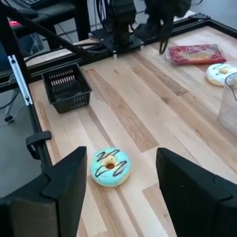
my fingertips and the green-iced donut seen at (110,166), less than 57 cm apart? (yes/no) Yes.
